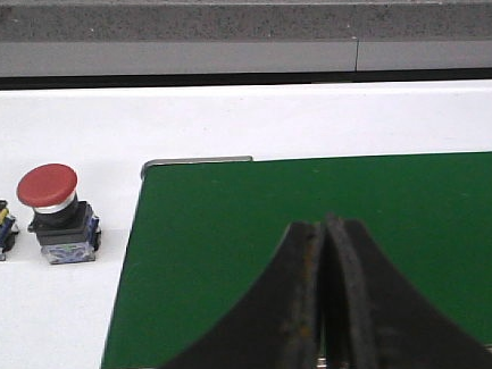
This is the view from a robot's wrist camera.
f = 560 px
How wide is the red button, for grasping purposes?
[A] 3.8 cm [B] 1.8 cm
[A] 3.8 cm
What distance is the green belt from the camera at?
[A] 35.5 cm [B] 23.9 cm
[A] 35.5 cm
